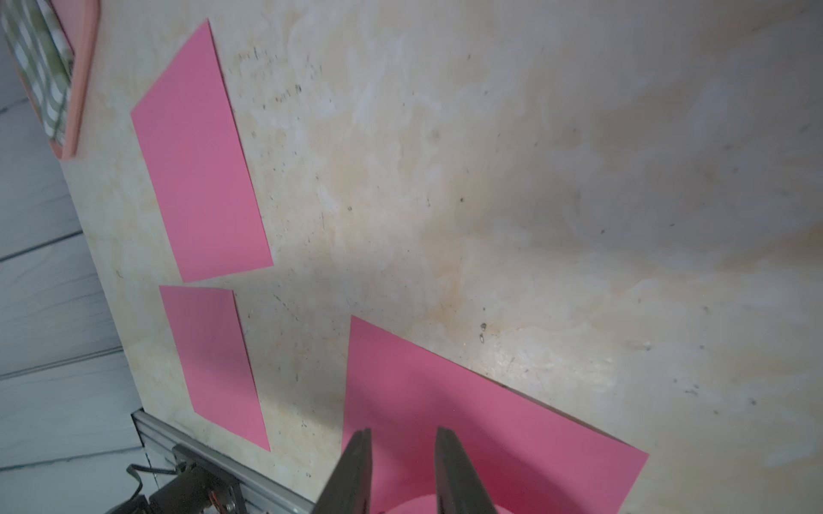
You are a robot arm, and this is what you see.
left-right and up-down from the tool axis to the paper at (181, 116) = Left 8.8 inches, up 3.5 inches.
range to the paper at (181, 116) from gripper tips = 13.6 inches.
